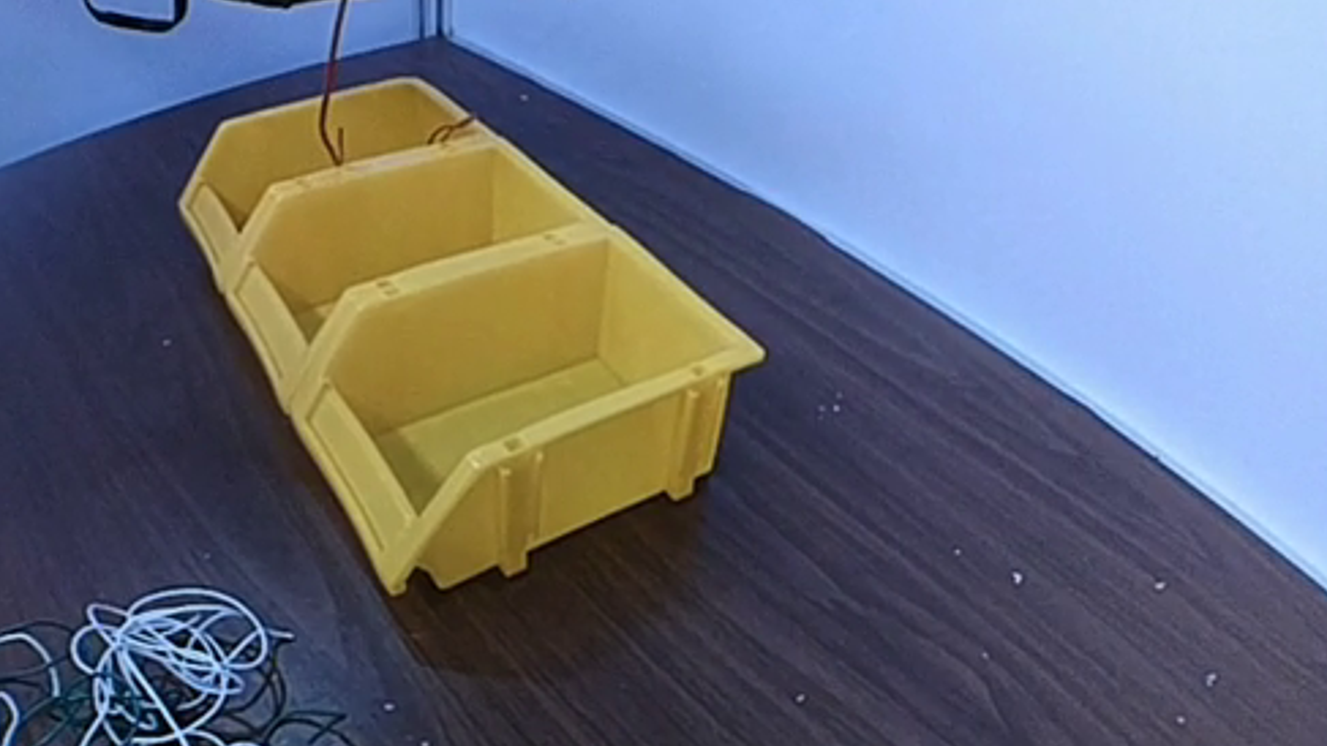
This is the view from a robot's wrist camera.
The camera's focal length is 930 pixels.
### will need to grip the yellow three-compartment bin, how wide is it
181 mm.

